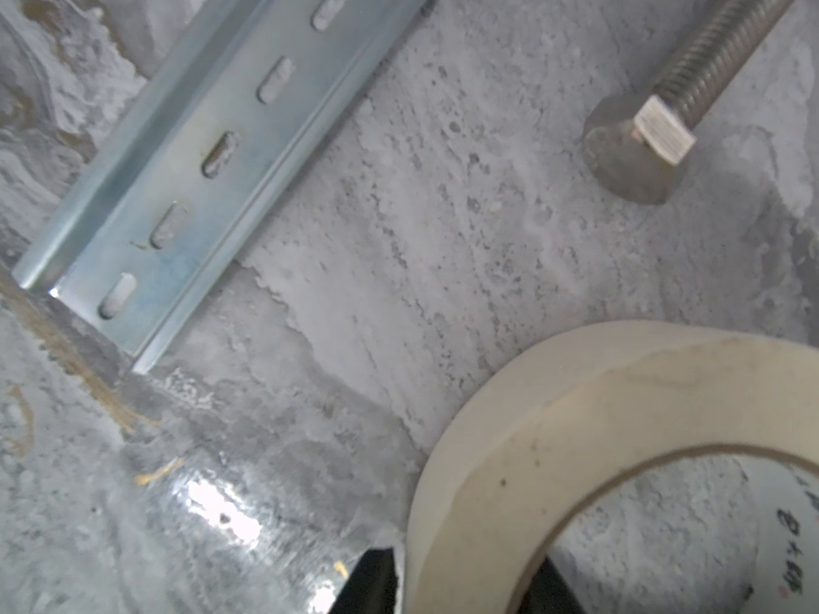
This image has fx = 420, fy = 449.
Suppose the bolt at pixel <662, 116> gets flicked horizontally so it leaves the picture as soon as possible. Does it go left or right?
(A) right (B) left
(A)
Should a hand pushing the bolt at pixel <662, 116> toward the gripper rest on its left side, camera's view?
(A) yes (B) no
(B)
